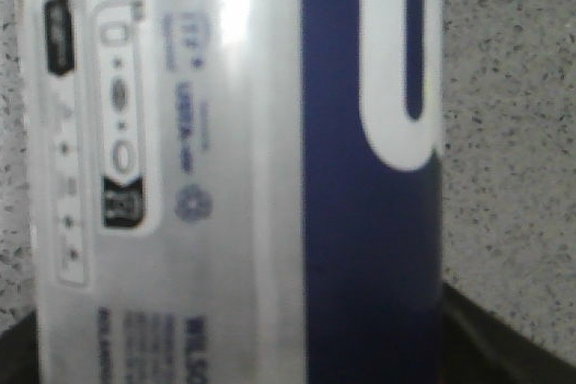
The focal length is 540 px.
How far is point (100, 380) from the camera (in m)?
0.070
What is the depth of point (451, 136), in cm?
18.7
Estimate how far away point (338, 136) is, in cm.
6.8
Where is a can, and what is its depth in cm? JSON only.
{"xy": [231, 176], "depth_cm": 6.5}
